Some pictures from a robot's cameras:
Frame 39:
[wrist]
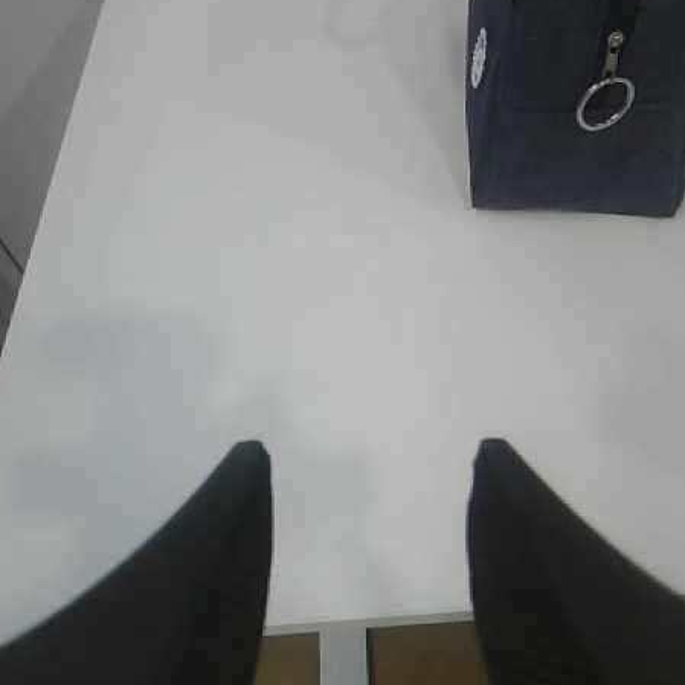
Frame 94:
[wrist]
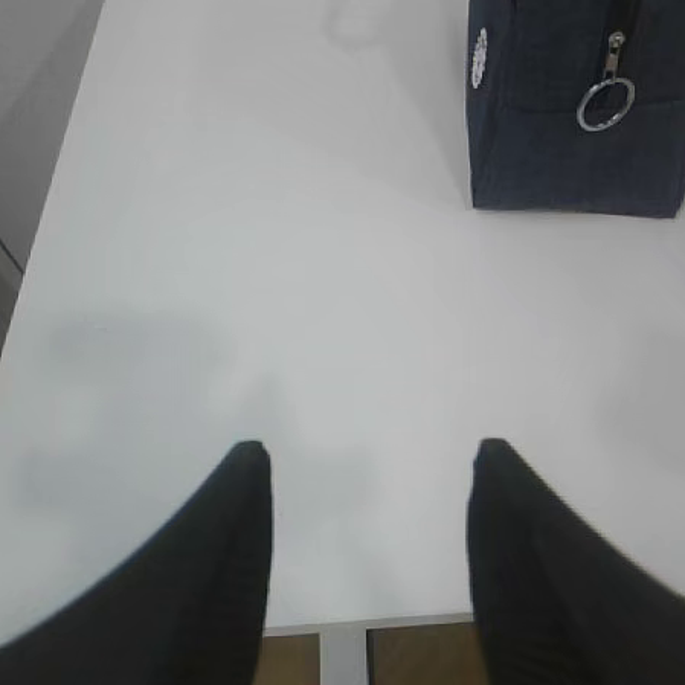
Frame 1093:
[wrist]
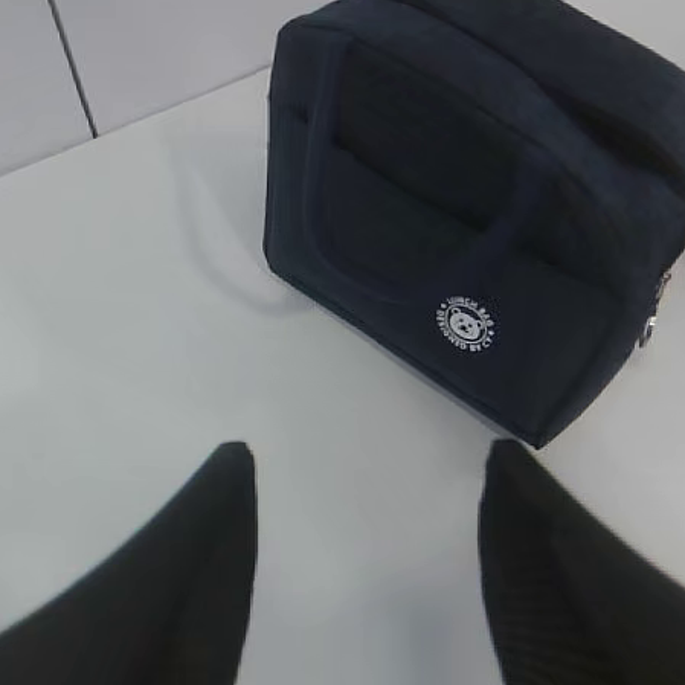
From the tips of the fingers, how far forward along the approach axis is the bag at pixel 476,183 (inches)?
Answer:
9.3 inches along the approach axis.
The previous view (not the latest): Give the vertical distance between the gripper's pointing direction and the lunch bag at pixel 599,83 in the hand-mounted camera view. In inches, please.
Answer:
1.6 inches up.
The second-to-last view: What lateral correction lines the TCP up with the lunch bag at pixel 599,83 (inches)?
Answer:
About 4.7 inches to the right, I think.
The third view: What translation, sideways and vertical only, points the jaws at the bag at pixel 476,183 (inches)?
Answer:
Jog 2.0 inches to the right and 0.1 inches up.
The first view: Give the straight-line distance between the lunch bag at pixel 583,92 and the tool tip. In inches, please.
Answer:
12.6 inches away.
